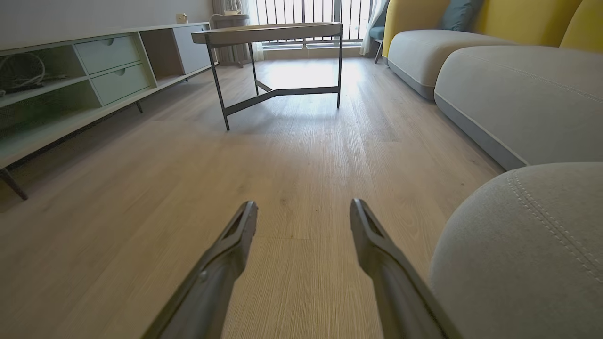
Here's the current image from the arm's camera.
Along the viewing direction, how far away is the low cabinet @ [94, 71], in inches? Format: JSON
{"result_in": 43.7}
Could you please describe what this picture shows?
It shows a living room seen from near the floor, with a low cabinet on the left, a dark-legged table ahead, a grey and yellow sofa on the right, and two gripper fingers in the foreground.
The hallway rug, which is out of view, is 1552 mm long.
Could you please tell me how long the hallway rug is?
The hallway rug is 1552 mm long.
What distance is the point at [454, 251] from the camera at, in inches? Format: JSON
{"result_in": 12.3}
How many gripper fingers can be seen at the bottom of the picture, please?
There are two gripper fingers.
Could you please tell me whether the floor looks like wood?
Yes, it does.
